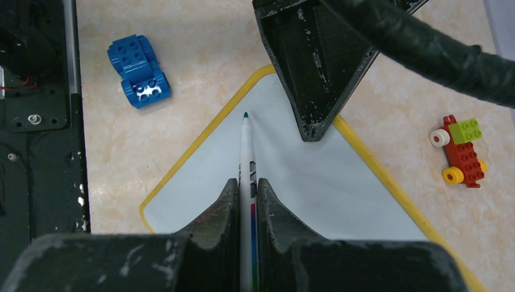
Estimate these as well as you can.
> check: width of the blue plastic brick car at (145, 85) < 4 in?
yes
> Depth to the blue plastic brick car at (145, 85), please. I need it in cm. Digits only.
35.7
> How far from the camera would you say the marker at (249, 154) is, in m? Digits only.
0.149
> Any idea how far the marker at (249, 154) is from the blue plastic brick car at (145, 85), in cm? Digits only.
27.1
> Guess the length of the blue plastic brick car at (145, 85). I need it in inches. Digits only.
3.6
